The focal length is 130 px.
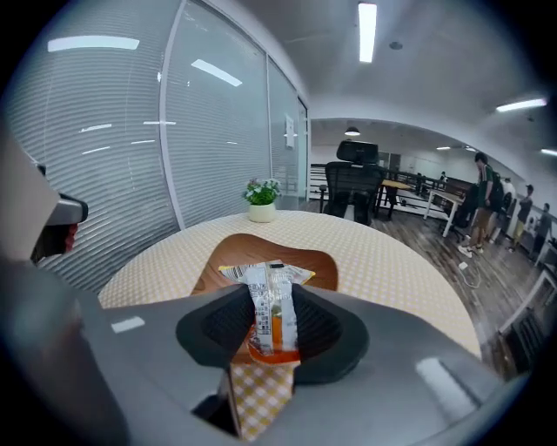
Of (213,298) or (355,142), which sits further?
(355,142)

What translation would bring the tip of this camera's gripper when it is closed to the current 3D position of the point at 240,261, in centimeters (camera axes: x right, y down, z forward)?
(-7.4, 4.2, 17.8)

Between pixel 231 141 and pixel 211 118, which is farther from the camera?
pixel 231 141

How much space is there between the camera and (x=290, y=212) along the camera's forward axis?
670 millimetres

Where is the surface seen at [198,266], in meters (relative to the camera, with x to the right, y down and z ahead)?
(-0.216, 0.131, 0.325)

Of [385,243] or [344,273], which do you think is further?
[385,243]

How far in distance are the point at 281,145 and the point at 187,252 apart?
1.678 m

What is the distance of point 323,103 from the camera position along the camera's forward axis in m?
2.430

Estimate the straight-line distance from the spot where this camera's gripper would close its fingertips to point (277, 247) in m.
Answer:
0.191

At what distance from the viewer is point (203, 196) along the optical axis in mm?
755

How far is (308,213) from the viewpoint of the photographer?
64.2 cm

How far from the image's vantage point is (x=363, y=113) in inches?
84.52

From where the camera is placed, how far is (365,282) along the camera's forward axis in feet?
0.823

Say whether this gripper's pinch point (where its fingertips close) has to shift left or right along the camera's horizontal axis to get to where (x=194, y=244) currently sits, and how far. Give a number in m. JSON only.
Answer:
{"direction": "left", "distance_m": 0.290}

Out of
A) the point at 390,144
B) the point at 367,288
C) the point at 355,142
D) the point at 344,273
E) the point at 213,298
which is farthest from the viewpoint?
the point at 390,144

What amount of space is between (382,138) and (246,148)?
4351 millimetres

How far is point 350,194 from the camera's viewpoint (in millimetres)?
1100

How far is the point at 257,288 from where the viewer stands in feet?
0.303

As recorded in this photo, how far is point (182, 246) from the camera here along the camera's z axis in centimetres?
41.3

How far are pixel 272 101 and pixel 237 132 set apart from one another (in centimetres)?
81.6

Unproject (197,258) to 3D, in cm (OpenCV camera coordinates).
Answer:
(-23.9, 11.7, 35.9)

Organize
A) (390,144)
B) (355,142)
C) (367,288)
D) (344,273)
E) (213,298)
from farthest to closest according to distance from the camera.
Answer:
1. (390,144)
2. (355,142)
3. (344,273)
4. (367,288)
5. (213,298)

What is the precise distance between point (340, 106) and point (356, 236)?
3492 mm

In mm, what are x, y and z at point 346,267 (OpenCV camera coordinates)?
(180, 122, 301)

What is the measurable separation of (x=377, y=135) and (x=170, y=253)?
16.589ft

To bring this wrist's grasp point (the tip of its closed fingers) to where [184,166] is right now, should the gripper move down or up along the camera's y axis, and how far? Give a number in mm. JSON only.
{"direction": "up", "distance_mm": 343}

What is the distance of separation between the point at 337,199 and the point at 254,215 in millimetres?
946
